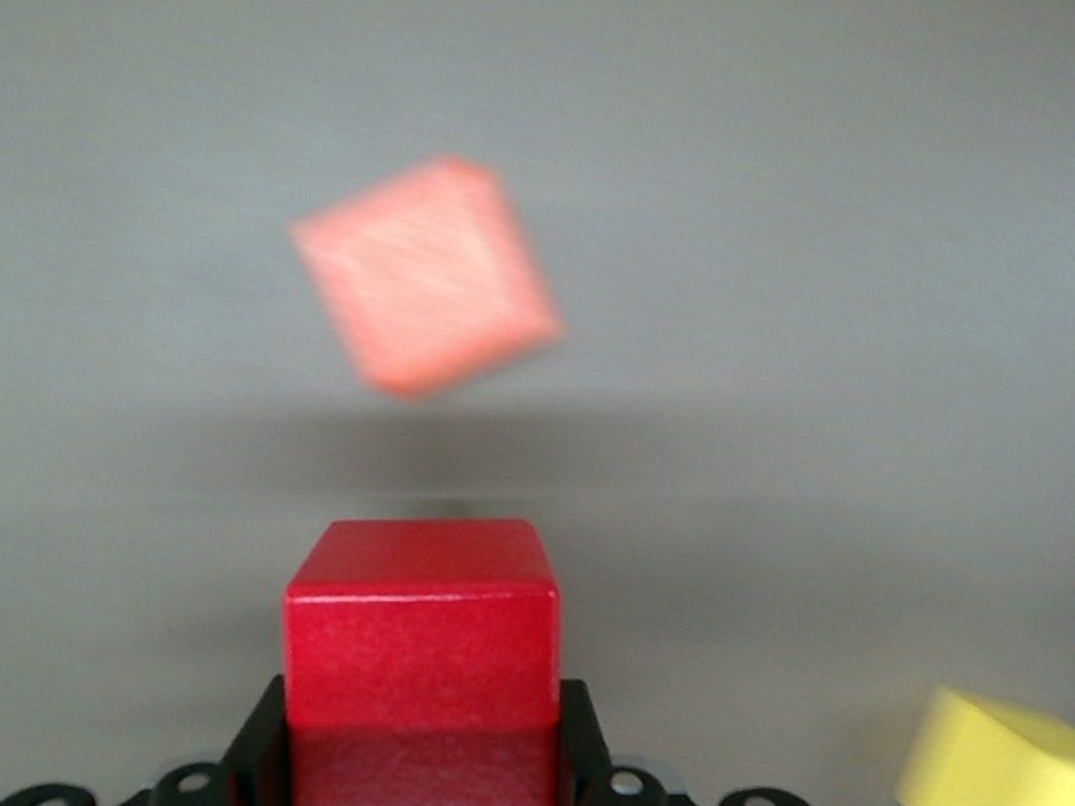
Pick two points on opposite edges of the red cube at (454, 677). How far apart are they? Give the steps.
Physical size ≈ 5.1 cm
Endpoints: (285, 677), (558, 677)
Size in the image = 558 - 285 = 273 px
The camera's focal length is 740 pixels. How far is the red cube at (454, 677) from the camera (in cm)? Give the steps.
Distance from the camera = focal length · physical size / size in the image = 740 · 5.1 / 273 = 13.8 cm
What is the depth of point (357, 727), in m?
0.137
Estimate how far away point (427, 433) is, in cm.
25.1
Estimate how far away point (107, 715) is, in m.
0.256
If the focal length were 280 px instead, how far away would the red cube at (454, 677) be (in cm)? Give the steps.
Distance from the camera = focal length · physical size / size in the image = 280 · 5.1 / 273 = 5.2 cm
